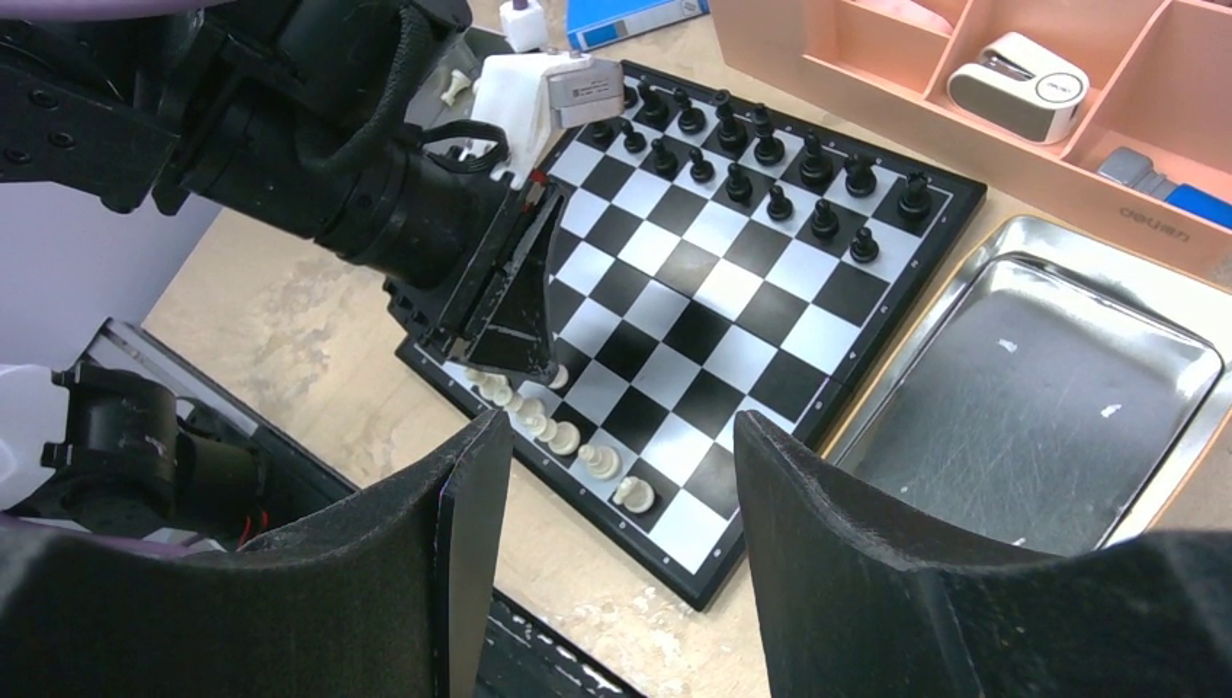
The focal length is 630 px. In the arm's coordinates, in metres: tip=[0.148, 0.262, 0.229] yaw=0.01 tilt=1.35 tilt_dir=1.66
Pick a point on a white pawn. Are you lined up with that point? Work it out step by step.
White pawn: pixel (635, 493)
Spot straight below the gripper: (768, 546)
Error right in the picture ≈ -0.066 m
Error up in the picture ≈ 0.029 m
Picture right, in the arm's axes = (cos(yaw), sin(yaw)) = (cos(0.01), sin(0.01)) = (1.000, 0.010)
Picture up, in the arm's axes = (-sin(yaw), cos(yaw)) = (-0.010, 1.000)
Move = error right × picture right + error up × picture up = -0.066 × (1.000, 0.010) + 0.029 × (-0.010, 1.000) = (-0.066, 0.028) m
New position = tip + move = (0.148, 0.262) + (-0.066, 0.028) = (0.082, 0.290) m
Length of the move = √((-0.066)² + 0.028²) = 0.072 m
Lined up (within 0.02 m)? 0.072 ≥ 0.02, so no
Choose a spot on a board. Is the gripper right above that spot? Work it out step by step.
Board: pixel (721, 316)
Spot straight below the gripper: (768, 546)
Error right in the picture ≈ -0.013 m
Error up in the picture ≈ 0.132 m
Picture right, in the arm's axes = (cos(yaw), sin(yaw)) = (cos(0.01), sin(0.01)) = (1.000, 0.010)
Picture up, in the arm's axes = (-sin(yaw), cos(yaw)) = (-0.010, 1.000)
Move = error right × picture right + error up × picture up = -0.013 × (1.000, 0.010) + 0.132 × (-0.010, 1.000) = (-0.014, 0.132) m
New position = tip + move = (0.148, 0.262) + (-0.014, 0.132) = (0.134, 0.394) m
Length of the move = √((-0.014)² + 0.132²) = 0.133 m
Lined up (within 0.02 m)? 0.133 ≥ 0.02, so no
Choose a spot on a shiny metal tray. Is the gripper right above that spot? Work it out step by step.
Shiny metal tray: pixel (1038, 422)
Spot straight below the gripper: (768, 546)
Error right in the picture ≈ 0.138 m
Error up in the picture ≈ 0.052 m
Picture right, in the arm's axes = (cos(yaw), sin(yaw)) = (cos(0.01), sin(0.01)) = (1.000, 0.010)
Picture up, in the arm's axes = (-sin(yaw), cos(yaw)) = (-0.010, 1.000)
Move = error right × picture right + error up × picture up = 0.138 × (1.000, 0.010) + 0.052 × (-0.010, 1.000) = (0.137, 0.053) m
New position = tip + move = (0.148, 0.262) + (0.137, 0.053) = (0.285, 0.315) m
Length of the move = √(0.137² + 0.053²) = 0.147 m
Lined up (within 0.02 m)? 0.147 ≥ 0.02, so no
